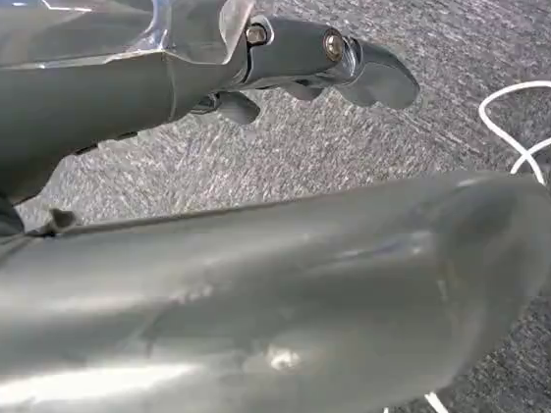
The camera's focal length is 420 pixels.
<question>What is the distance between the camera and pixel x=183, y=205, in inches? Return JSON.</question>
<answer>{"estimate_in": 36.4}</answer>
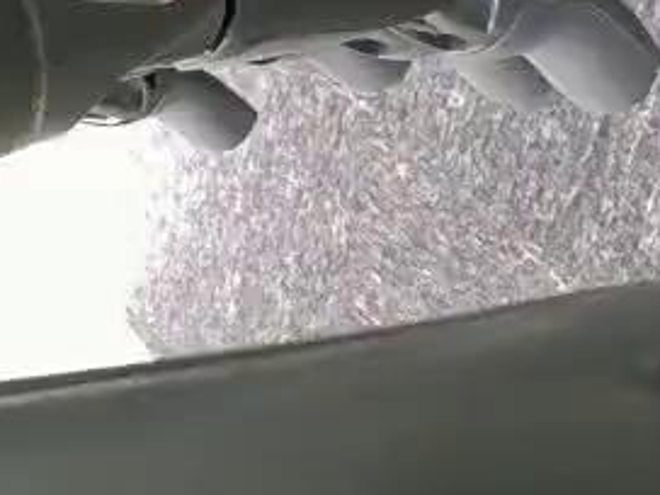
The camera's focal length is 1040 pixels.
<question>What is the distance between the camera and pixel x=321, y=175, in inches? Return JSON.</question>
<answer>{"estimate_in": 42.5}</answer>
